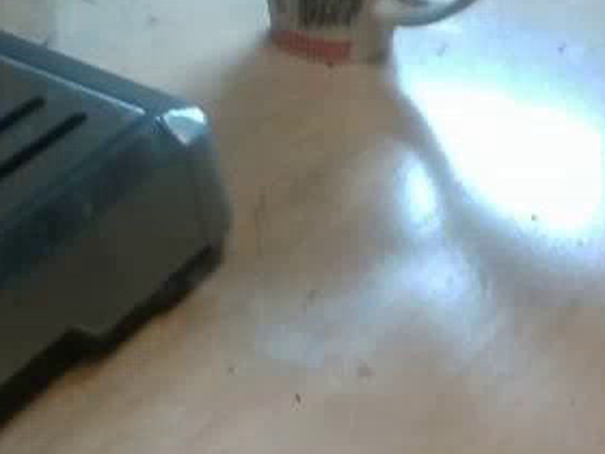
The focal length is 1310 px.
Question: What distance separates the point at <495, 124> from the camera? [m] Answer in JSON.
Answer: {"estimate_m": 0.514}

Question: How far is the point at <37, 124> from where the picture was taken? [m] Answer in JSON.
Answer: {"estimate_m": 0.388}

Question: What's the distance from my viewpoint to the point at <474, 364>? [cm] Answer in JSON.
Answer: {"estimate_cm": 40.1}

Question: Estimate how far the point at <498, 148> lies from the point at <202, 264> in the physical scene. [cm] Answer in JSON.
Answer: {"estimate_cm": 13.4}

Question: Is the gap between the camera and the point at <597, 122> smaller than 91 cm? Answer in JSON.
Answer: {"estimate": true}

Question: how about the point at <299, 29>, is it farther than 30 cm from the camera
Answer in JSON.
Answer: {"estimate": true}

